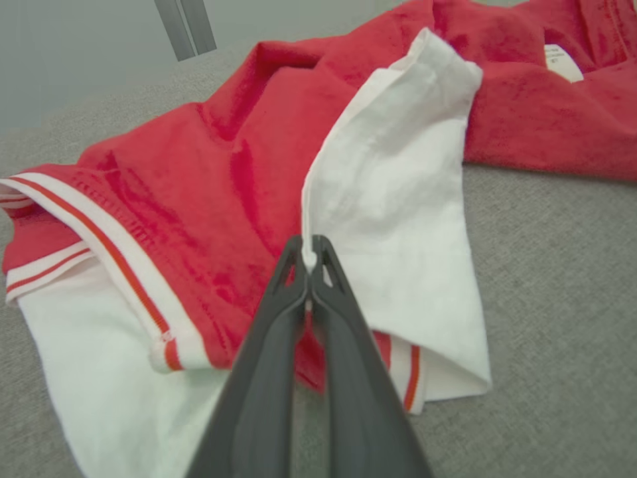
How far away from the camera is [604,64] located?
0.204 metres

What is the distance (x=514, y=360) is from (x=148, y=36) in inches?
25.79

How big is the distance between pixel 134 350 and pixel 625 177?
9.11 inches

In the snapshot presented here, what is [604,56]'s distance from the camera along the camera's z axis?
0.204 metres

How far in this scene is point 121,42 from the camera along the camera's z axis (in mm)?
495

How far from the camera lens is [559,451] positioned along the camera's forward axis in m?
0.109

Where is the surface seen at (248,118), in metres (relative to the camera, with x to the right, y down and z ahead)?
(-0.038, -0.065, 0.171)

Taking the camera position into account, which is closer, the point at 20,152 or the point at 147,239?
the point at 147,239

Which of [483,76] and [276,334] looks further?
[483,76]

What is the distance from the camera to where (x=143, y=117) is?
22.7 centimetres

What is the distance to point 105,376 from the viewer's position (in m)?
0.109

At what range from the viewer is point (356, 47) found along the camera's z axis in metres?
0.168

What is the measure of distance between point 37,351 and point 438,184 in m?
0.185

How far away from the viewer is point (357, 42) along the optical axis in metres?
0.169

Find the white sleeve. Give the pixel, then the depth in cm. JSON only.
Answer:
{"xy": [395, 212], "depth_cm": 13.2}

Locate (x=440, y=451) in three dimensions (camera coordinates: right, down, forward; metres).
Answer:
(0.040, 0.069, 0.108)

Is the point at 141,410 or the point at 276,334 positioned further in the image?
the point at 141,410

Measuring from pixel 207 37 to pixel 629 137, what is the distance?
24.65 inches
